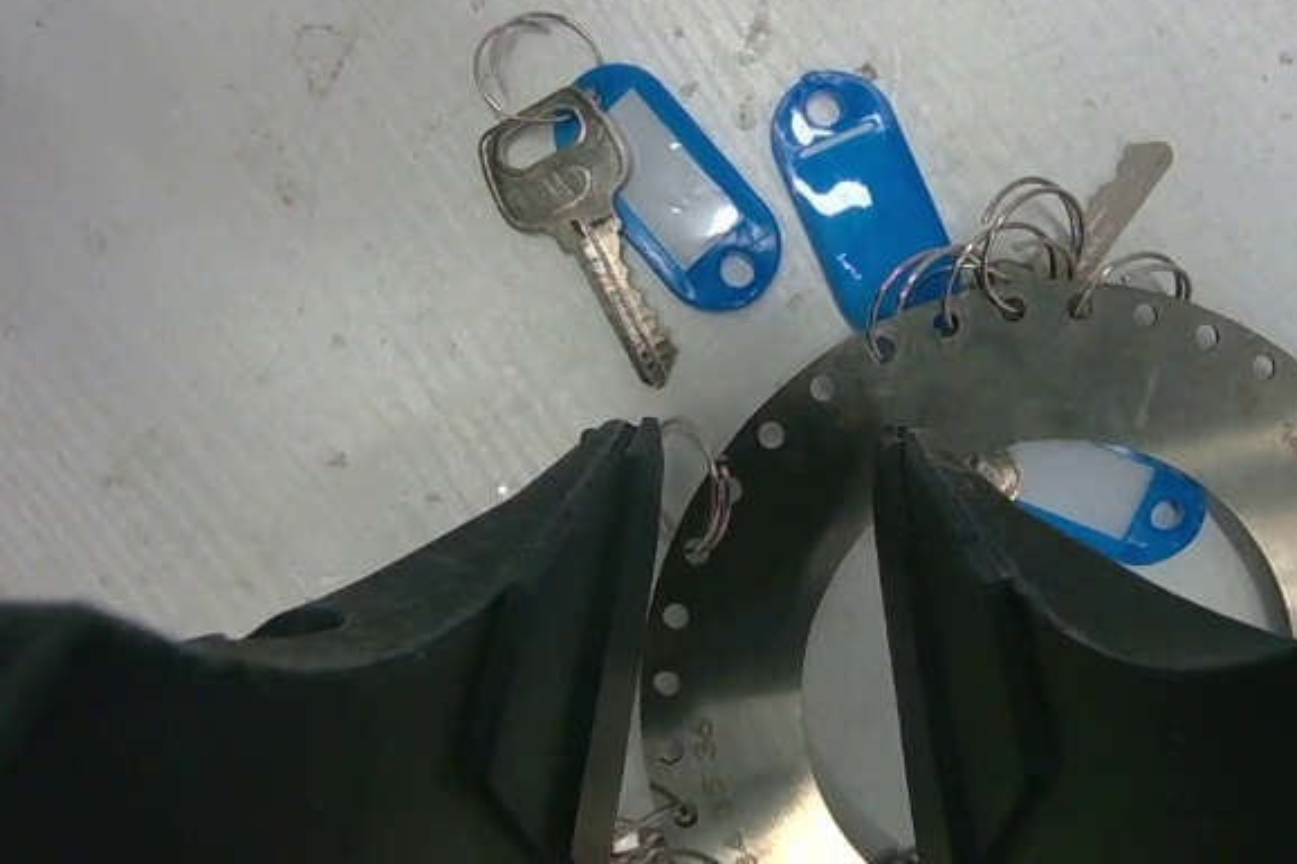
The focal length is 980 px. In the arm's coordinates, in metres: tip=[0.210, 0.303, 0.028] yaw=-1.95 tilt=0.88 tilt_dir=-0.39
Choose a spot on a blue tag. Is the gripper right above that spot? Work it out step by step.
Blue tag: pixel (847, 162)
Going straight down, the gripper lands at: (762, 432)
Error right in the image: about 0.015 m
Error up in the image: about 0.047 m
Image right, in the arm's axes = (cos(yaw), sin(yaw)) = (cos(-1.95), sin(-1.95)) = (-0.370, -0.929)
Image up, in the arm's axes = (-sin(yaw), cos(yaw)) = (0.929, -0.370)
Move = error right * image right + error up * image up = 0.015 * (-0.370, -0.929) + 0.047 * (0.929, -0.370) = (0.038, -0.031) m
Goal = tip + move = (0.210, 0.303) + (0.038, -0.031) = (0.248, 0.272) m
Distance to move = sqrt(0.038^2 + (-0.031)^2) = 0.049 m
Lined up (within 0.02 m)? 0.049 >= 0.02, so no
